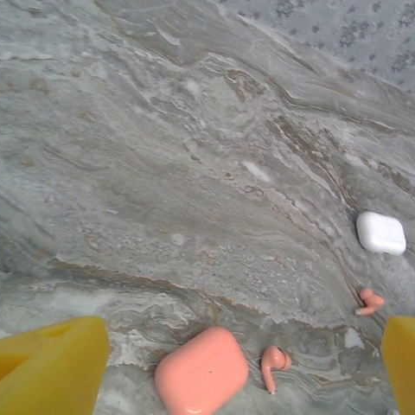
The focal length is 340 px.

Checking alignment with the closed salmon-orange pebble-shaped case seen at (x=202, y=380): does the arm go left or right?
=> Left
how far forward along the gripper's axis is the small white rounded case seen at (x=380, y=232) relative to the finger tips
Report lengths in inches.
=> Roughly 9.4 inches
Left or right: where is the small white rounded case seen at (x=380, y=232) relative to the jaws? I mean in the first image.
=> Right
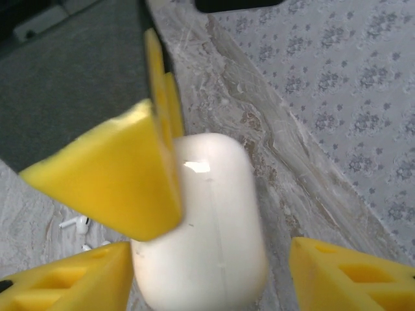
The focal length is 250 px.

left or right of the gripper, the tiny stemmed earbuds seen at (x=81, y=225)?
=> Left
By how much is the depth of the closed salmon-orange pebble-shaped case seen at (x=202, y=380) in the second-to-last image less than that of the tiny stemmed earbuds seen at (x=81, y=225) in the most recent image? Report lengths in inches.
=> 3.2 inches
